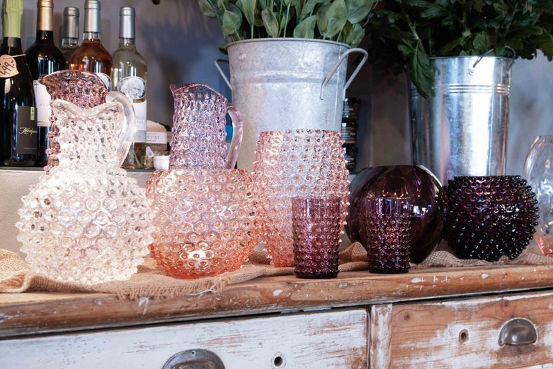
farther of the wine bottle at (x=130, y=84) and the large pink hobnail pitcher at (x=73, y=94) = wine bottle
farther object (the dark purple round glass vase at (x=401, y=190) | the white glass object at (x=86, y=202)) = dark purple round glass vase
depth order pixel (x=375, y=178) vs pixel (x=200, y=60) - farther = pixel (x=200, y=60)
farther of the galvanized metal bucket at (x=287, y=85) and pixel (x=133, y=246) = galvanized metal bucket at (x=287, y=85)
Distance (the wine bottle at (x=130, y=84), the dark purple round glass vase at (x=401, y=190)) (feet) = 1.7
